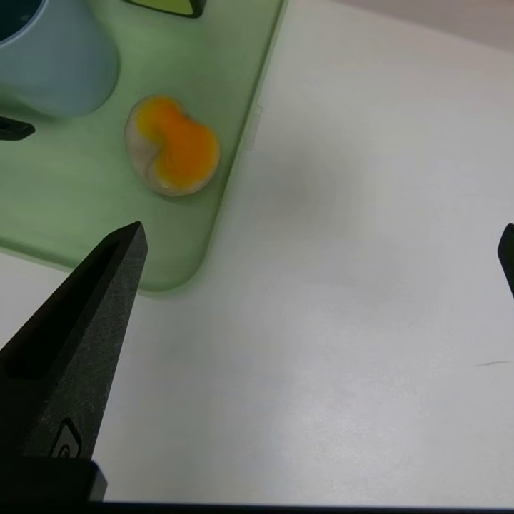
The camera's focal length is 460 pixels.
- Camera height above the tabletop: 0.31 m
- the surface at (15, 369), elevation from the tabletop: 0.23 m
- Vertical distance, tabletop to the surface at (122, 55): 0.00 m
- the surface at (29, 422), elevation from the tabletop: 0.24 m
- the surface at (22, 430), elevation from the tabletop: 0.24 m
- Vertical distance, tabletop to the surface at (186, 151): 0.04 m
